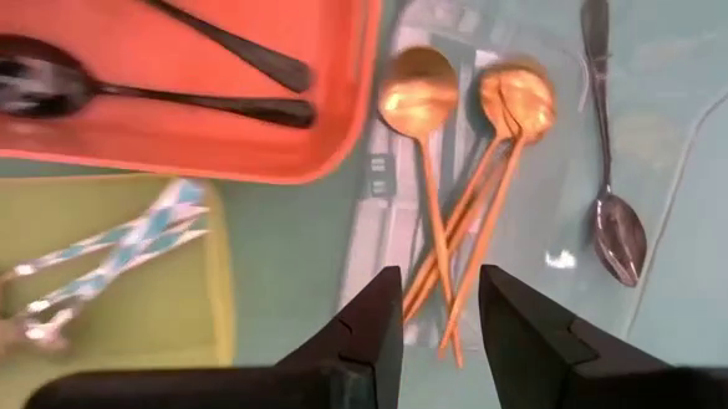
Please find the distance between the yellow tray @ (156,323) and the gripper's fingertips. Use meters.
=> Approx. 0.207 metres.
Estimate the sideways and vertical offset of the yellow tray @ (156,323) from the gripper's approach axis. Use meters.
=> Left 0.154 metres, down 0.086 metres.
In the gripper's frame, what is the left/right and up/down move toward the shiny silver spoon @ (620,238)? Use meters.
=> Right 0.153 metres, down 0.057 metres.
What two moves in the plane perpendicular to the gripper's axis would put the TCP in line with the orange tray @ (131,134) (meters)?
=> Left 0.148 metres, up 0.026 metres.
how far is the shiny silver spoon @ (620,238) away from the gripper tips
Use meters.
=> Approx. 0.239 metres.
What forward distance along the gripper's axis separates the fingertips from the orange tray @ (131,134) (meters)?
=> Approx. 0.116 metres.
